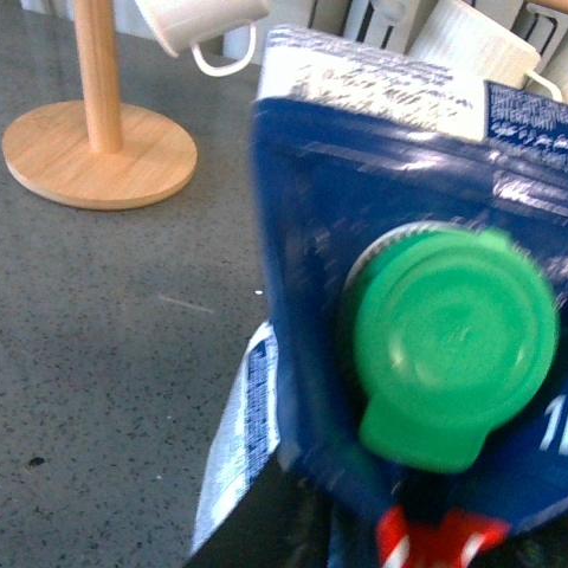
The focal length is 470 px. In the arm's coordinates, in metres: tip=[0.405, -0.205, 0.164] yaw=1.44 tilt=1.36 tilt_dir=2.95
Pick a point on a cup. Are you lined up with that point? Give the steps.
Cup: at (182, 24)
Where the gripper would land if lowered vertically: (375, 390)
Error right in the picture ≈ -0.094 m
Error up in the picture ≈ 0.231 m
Picture right, in the arm's axes = (cos(yaw), sin(yaw)) = (cos(1.44), sin(1.44)) = (0.130, 0.991)
Picture up, in the arm's axes = (-sin(yaw), cos(yaw)) = (-0.991, 0.130)
Move = error right * picture right + error up * picture up = -0.094 * (0.130, 0.991) + 0.231 * (-0.991, 0.130) = (-0.241, -0.063) m
New position = tip + move = (0.405, -0.205) + (-0.241, -0.063) = (0.164, -0.268) m
Distance to move = sqrt((-0.241)^2 + (-0.063)^2) = 0.249 m
Lined up (within 0.02 m)? 0.249 >= 0.02, so no
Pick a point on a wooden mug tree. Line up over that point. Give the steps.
Wooden mug tree: at (95, 153)
Where the gripper would land if lowered vertically: (375, 390)
Error right in the picture ≈ -0.148 m
Error up in the picture ≈ 0.243 m
Picture right, in the arm's axes = (cos(yaw), sin(yaw)) = (cos(1.44), sin(1.44)) = (0.130, 0.991)
Picture up, in the arm's axes = (-sin(yaw), cos(yaw)) = (-0.991, 0.130)
Move = error right * picture right + error up * picture up = -0.148 * (0.130, 0.991) + 0.243 * (-0.991, 0.130) = (-0.260, -0.115) m
New position = tip + move = (0.405, -0.205) + (-0.260, -0.115) = (0.145, -0.320) m
Distance to move = sqrt((-0.260)^2 + (-0.115)^2) = 0.284 m
Lined up before moving (within 0.02 m)? 0.284 >= 0.02, so no
